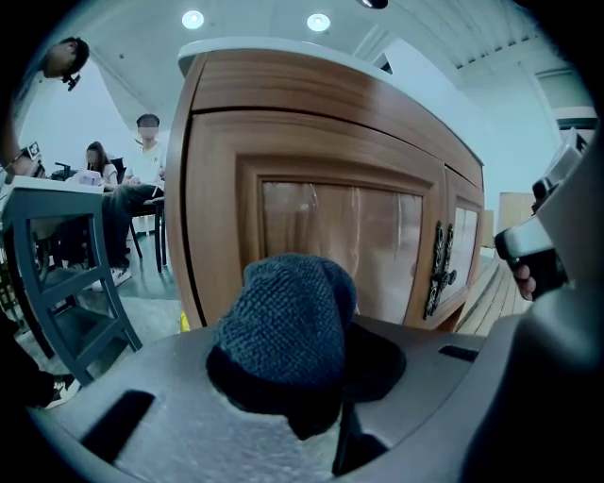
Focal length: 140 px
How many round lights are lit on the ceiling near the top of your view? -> There are two round lights lit on the ceiling.
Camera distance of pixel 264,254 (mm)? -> About 99 millimetres.
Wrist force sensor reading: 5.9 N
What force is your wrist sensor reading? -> 5.9 N
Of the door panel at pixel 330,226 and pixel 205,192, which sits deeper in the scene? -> The door panel at pixel 330,226.
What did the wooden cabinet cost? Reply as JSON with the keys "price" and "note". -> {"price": null, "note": "I can't tell what the cabinet cost from a photo."}
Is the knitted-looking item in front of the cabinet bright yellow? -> No, the knitted-looking item is dark blue.
